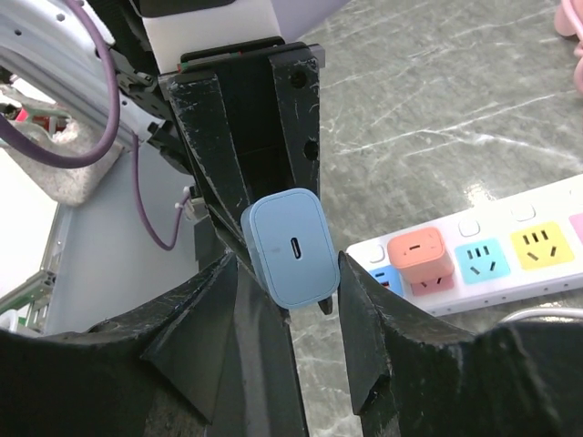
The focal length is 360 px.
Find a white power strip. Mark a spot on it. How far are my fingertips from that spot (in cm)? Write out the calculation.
Where the fingertips would meet: at (285, 261), depth ≈ 14.9 cm
White power strip: at (537, 261), depth ≈ 26.4 cm
Forward = object depth - fingertip depth = 26.4 - 14.9 = 11.5 cm
Right of the fingertips ≈ 18.4 cm
Down from the fingertips ≈ 1.5 cm
Total distance = sqrt(forward^2 + right^2 + down^2) = sqrt(11.5^2 + 18.4^2 + 1.5^2) = 21.7 cm
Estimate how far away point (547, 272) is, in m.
0.257
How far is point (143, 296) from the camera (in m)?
0.543
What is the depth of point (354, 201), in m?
0.415
